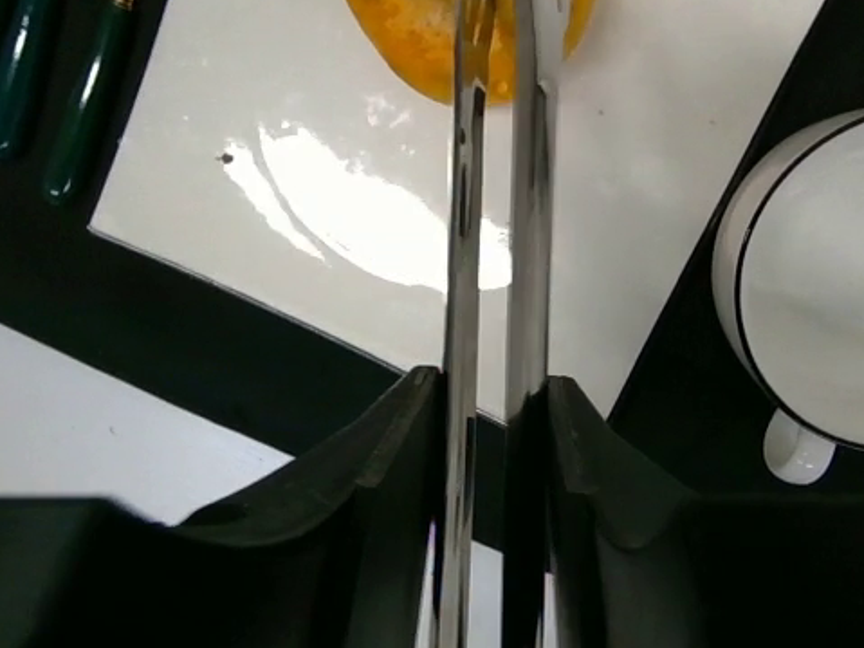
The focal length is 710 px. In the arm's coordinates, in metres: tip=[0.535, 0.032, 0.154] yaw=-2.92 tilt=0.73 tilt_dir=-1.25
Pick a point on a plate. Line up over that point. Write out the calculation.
Plate: pixel (280, 170)
Spot straight below the gripper: (531, 302)
Offset right in the picture ≈ -0.094 m
Offset up in the picture ≈ 0.048 m
Picture right, in the arm's axes = (cos(yaw), sin(yaw)) = (cos(-2.92), sin(-2.92)) = (-0.976, -0.220)
Picture up, in the arm's axes = (-sin(yaw), cos(yaw)) = (0.220, -0.976)
Move = offset right × picture right + offset up × picture up = -0.094 × (-0.976, -0.220) + 0.048 × (0.220, -0.976) = (0.102, -0.026) m
New position = tip + move = (0.535, 0.032) + (0.102, -0.026) = (0.637, 0.006) m
Length of the move = √(0.102² + (-0.026)²) = 0.105 m
Lined up already (within 0.02 m)? 0.105 ≥ 0.02, so no
